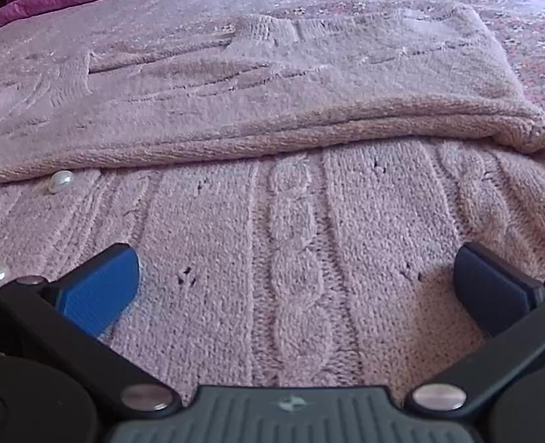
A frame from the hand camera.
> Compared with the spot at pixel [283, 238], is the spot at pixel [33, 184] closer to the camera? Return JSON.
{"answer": false}
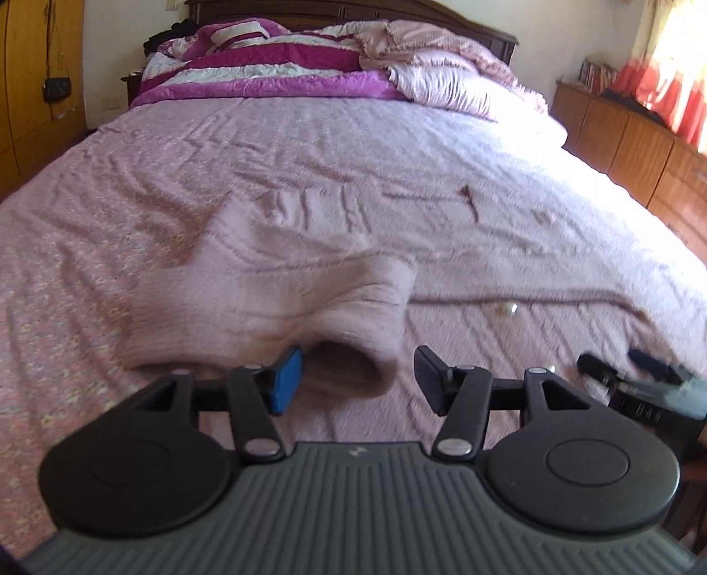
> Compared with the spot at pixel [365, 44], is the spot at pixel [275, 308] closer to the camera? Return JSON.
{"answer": true}
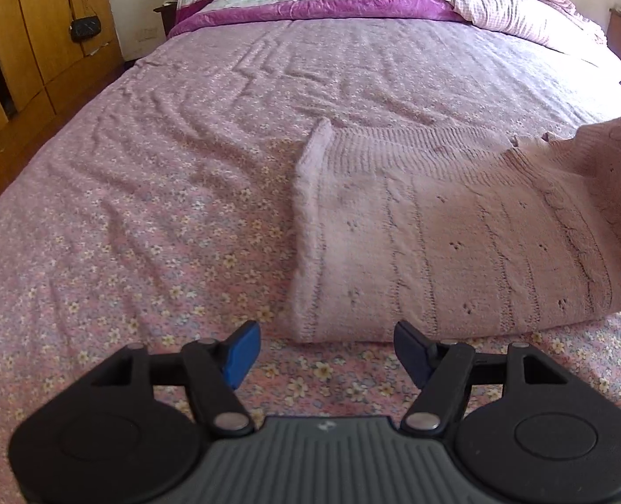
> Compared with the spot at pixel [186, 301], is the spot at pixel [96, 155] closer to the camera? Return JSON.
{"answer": false}
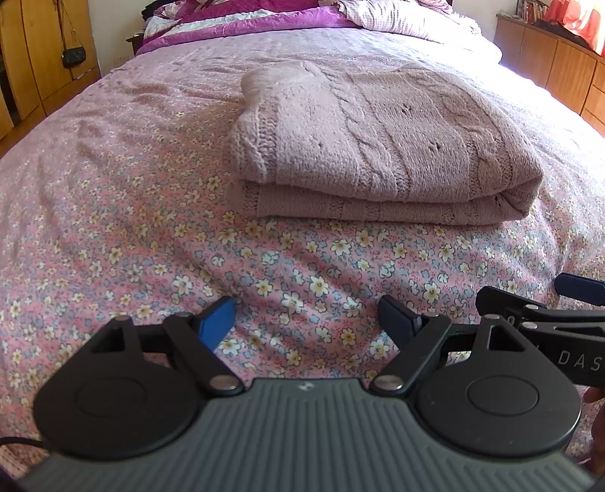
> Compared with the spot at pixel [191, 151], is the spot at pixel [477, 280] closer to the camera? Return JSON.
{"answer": true}
